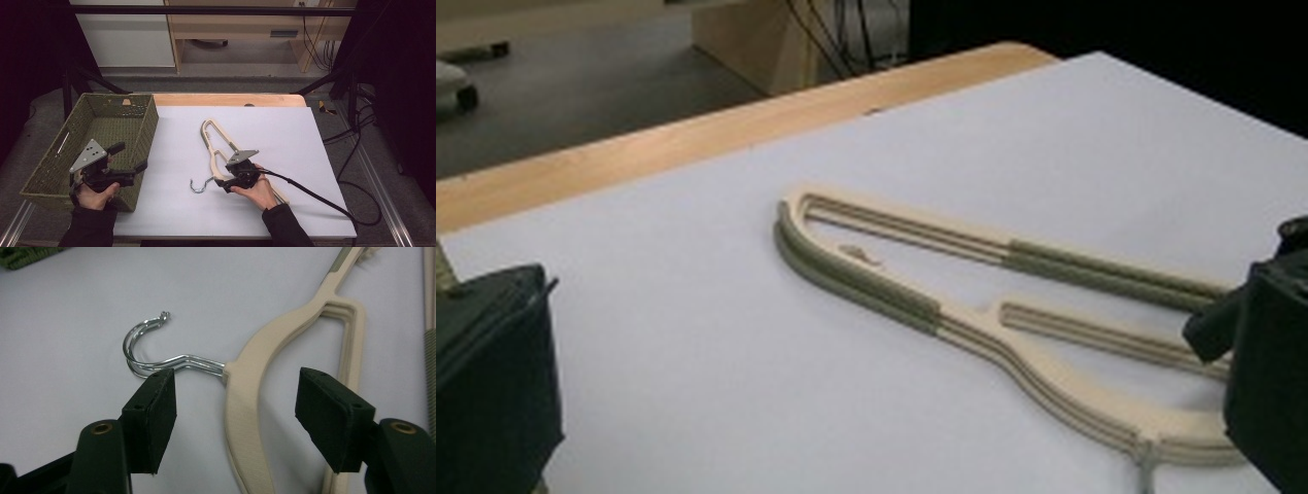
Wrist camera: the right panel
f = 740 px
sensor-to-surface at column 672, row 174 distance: 0.48 m
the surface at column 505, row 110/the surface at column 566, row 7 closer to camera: The surface at column 566, row 7
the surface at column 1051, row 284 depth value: 0.43 m
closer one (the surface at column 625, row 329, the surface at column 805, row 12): The surface at column 625, row 329
